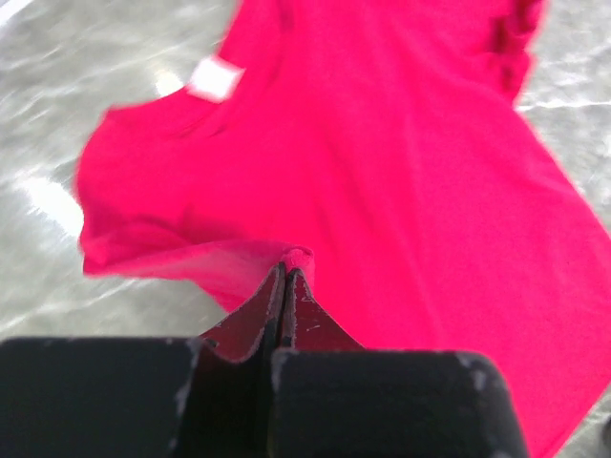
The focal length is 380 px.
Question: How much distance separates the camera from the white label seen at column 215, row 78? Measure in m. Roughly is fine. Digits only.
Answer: 0.27

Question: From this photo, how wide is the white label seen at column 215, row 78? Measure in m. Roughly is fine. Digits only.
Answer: 0.03

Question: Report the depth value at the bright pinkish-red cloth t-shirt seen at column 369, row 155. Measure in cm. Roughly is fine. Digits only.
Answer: 33

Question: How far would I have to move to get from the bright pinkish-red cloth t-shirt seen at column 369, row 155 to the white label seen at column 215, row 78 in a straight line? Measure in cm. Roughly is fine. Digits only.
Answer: 14

